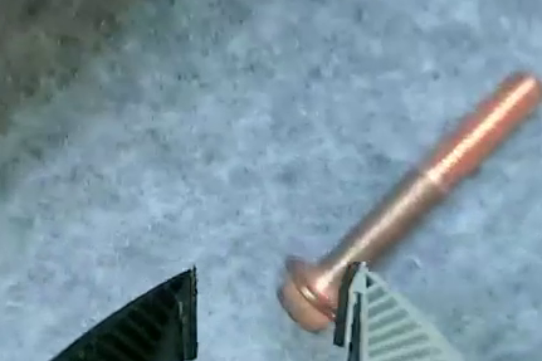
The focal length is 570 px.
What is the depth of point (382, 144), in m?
0.131
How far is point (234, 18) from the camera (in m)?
0.120
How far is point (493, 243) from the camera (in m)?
0.140
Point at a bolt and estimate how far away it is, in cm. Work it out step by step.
Position in the image: (410, 195)
Endpoints: (288, 313), (520, 72)
Apparent size = √((520 - 288)² + (313 - 72)²) = 335 px
True size ≈ 7.7 cm
Distance = focal length · true size / apparent size = 570 · 7.7 / 335 = 13.1 cm
